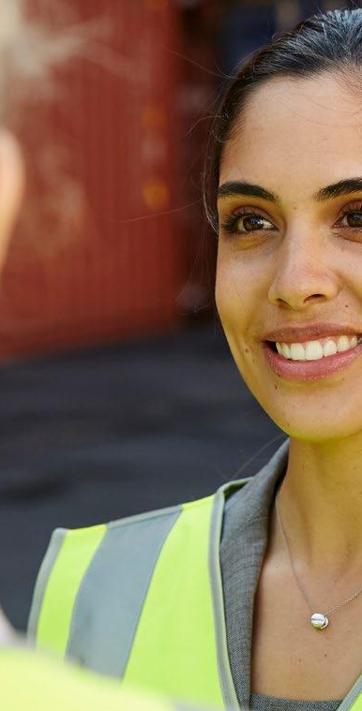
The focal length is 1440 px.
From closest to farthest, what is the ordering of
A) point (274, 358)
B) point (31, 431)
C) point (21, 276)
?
point (274, 358), point (31, 431), point (21, 276)

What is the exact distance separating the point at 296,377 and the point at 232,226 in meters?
0.24

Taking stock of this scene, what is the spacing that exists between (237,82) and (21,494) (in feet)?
20.3

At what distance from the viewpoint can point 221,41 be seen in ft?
52.0

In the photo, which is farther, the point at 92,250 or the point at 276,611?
the point at 92,250

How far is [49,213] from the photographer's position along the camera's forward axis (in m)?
14.2

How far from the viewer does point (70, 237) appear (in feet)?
47.5

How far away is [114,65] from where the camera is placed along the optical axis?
1530cm

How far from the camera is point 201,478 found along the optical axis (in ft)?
27.9

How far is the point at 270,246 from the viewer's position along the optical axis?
189cm

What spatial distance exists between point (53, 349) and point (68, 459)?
5.30 metres

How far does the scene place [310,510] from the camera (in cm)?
196

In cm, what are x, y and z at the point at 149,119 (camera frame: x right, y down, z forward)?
(-35, -260, 1584)

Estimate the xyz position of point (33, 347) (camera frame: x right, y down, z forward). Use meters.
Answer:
(-1.45, -0.08, 14.07)

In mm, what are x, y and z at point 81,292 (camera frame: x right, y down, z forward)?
(-1021, -642, 14674)

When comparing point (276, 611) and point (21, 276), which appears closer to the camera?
point (276, 611)

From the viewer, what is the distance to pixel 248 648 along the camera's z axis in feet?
6.01

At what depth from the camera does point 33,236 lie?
13.9 meters

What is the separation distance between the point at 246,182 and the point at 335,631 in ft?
1.96

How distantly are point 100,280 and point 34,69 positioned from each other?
14193mm

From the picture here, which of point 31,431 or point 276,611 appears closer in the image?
point 276,611

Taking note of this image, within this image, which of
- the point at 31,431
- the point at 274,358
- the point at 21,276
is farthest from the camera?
the point at 21,276

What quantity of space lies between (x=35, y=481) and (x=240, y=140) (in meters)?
6.62
